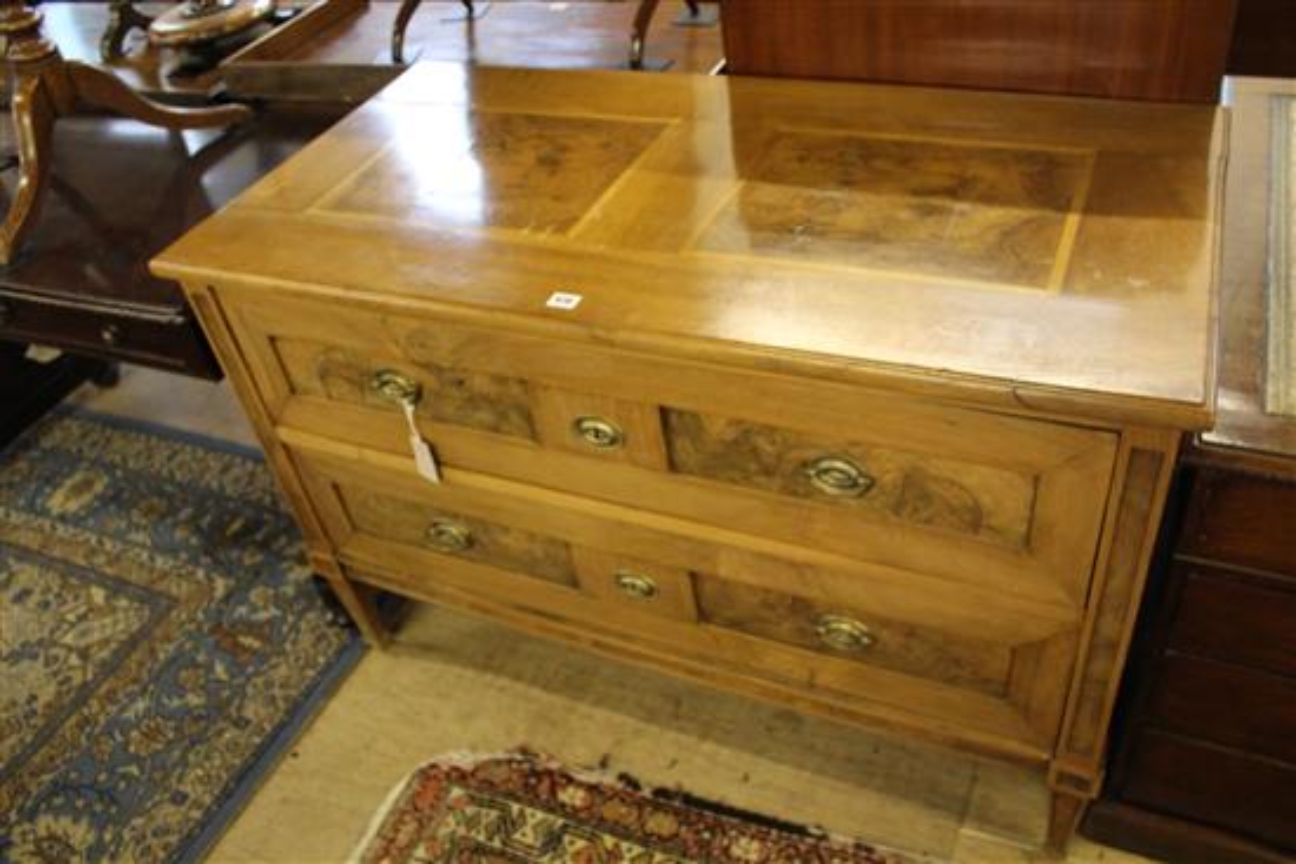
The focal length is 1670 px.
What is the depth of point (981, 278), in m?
1.666
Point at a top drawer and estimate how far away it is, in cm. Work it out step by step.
Location: (703, 443)
Edge pixels: (236, 337), (1099, 521)
Apparent span = √((1099 − 236)² + (521 − 337)²) = 882 px
True span ≈ 94.1 cm
Distance = focal length × true span ÷ apparent span = 1670 × 94.1 ÷ 882 = 178.2 cm
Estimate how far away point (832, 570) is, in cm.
183.4
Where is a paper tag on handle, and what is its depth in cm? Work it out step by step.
Location: (420, 448)
Edge pixels: (404, 403), (434, 481)
Apparent span = √((434 − 404)² + (481 − 403)²) = 84 px
True span ≈ 10.0 cm
Distance = focal length × true span ÷ apparent span = 1670 × 10.0 ÷ 84 = 198.8 cm
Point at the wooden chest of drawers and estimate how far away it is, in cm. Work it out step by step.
Location: (741, 377)
Edge pixels: (156, 264), (1202, 424)
Apparent span = √((1202 − 156)² + (424 − 264)²) = 1058 px
True span ≈ 115.9 cm
Distance = focal length × true span ÷ apparent span = 1670 × 115.9 ÷ 1058 = 182.9 cm
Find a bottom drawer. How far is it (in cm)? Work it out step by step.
Location: (691, 601)
Edge pixels: (309, 488), (1059, 707)
Apparent span = √((1059 − 309)² + (707 − 488)²) = 781 px
True span ≈ 93.9 cm
Distance = focal length × true span ÷ apparent span = 1670 × 93.9 ÷ 781 = 200.8 cm
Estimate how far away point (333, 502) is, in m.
2.222
